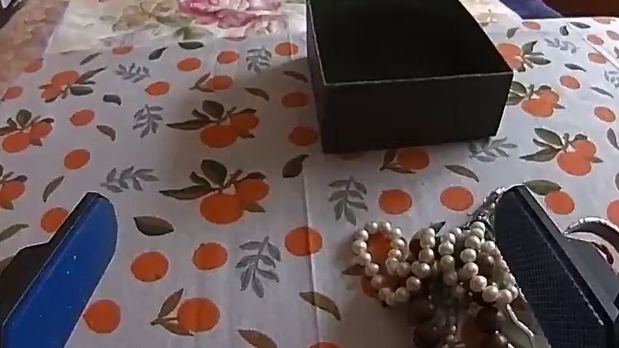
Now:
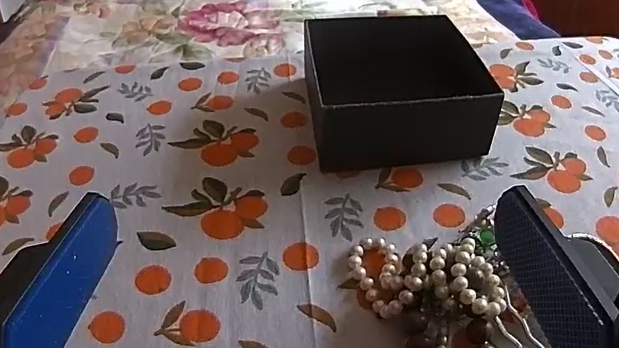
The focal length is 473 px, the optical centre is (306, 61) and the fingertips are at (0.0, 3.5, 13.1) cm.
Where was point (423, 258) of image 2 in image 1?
[431, 243]
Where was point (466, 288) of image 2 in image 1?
[477, 275]
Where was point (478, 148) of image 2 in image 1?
[486, 128]
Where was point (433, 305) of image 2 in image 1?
[441, 292]
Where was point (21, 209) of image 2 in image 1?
[16, 194]
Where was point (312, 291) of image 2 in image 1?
[315, 278]
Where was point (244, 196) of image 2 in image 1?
[245, 179]
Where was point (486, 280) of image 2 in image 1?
[496, 266]
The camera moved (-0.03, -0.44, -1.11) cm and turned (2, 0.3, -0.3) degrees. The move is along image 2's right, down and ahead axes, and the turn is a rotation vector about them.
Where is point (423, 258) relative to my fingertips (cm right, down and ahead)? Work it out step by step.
In image 1: (431, 243)
Lens distortion: too large to triangulate
Estimated depth ≈ 22.8 cm
Right of the camera ≈ 6.2 cm
Down from the camera ≈ 10.4 cm
From the fingertips = (right, down, depth) − fingertips = (6.2, 10.4, 22.8) − (0.0, 3.5, 13.1) = (6.2, 6.9, 9.7) cm
If I closed now, would that point be between the fingertips? no
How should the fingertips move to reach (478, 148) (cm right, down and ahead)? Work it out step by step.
In image 1: (486, 128)
Lens distortion: small
Corrected for the turn = (486, 128) rotated by (-2, -0.3, 0.3) degrees = (484, 146)
Disparity in x = 484 − 478 = 6 px, too small to triangulate
Estimated depth ≈ 31.8 cm
Right of the camera ≈ 12.3 cm
Down from the camera ≈ 6.2 cm
From the fingertips = (right, down, depth) − fingertips = (12.3, 6.2, 31.8) − (0.0, 3.5, 13.1) = (12.3, 2.7, 18.7) cm
If I closed now, would that point be between the fingertips? no
